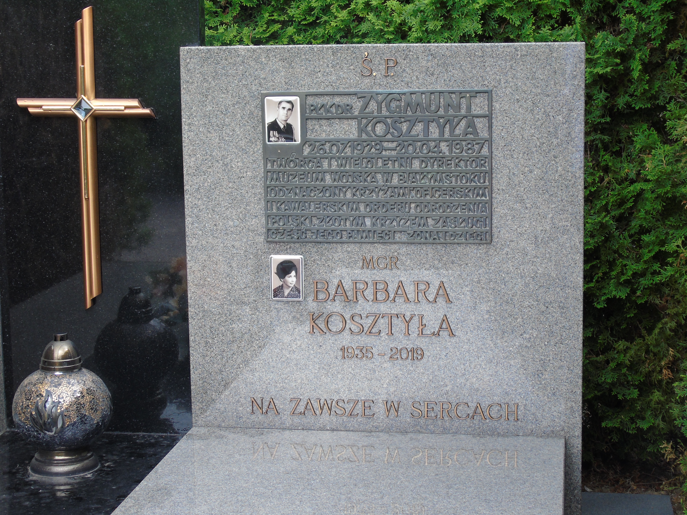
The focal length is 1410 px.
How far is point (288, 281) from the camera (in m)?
3.333
